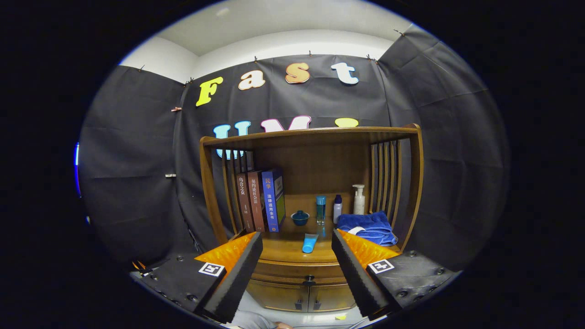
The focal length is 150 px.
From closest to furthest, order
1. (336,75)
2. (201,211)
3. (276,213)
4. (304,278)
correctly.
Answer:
(304,278) < (276,213) < (336,75) < (201,211)

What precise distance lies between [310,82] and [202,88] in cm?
96.0

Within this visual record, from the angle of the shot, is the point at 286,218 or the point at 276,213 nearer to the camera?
the point at 276,213

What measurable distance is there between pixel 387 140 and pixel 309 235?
18.08 inches

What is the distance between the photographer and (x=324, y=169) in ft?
2.13

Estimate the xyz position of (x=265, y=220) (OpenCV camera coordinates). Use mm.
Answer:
(-114, 212, 523)

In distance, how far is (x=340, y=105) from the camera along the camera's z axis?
0.88 metres

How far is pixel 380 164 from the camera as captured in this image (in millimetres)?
521

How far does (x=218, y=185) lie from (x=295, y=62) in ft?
4.01

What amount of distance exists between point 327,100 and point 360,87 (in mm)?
307

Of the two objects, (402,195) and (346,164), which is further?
(402,195)

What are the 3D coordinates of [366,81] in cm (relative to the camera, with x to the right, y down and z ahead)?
(53.3, -77.3, 84.7)

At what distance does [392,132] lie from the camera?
29.2 cm

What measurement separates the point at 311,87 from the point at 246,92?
19.04 inches

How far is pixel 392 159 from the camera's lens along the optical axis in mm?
426

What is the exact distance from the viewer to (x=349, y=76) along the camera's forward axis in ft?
2.81

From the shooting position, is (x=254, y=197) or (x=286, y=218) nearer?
(x=254, y=197)

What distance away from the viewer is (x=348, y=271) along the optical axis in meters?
0.07

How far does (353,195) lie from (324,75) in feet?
3.17

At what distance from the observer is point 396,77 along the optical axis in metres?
0.74

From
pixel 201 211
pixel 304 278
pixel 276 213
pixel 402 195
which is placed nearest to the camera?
pixel 304 278

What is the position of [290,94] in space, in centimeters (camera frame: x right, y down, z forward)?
(-3.8, -60.0, 90.5)

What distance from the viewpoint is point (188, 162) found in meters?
0.98
